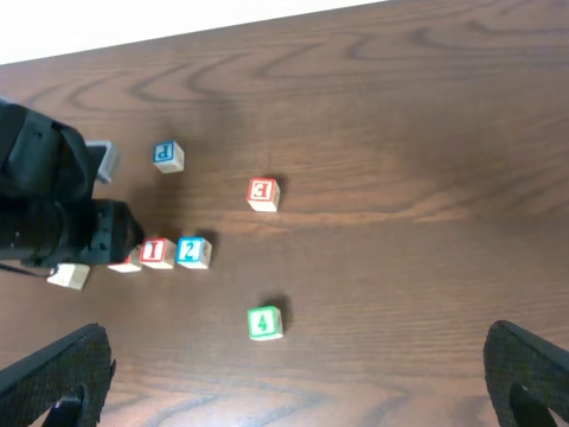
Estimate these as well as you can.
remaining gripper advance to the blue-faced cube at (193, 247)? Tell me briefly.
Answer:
315 millimeters in the pointing direction.
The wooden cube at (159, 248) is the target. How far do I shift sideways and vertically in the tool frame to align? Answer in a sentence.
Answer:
The gripper should go 158 millimeters to the left and 157 millimeters down.
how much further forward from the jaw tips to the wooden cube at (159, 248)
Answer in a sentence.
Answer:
I'd say 322 millimeters.
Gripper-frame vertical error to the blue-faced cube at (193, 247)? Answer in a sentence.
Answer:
Move the gripper 151 millimeters down.
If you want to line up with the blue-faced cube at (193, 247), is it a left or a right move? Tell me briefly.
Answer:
Left, no doubt.
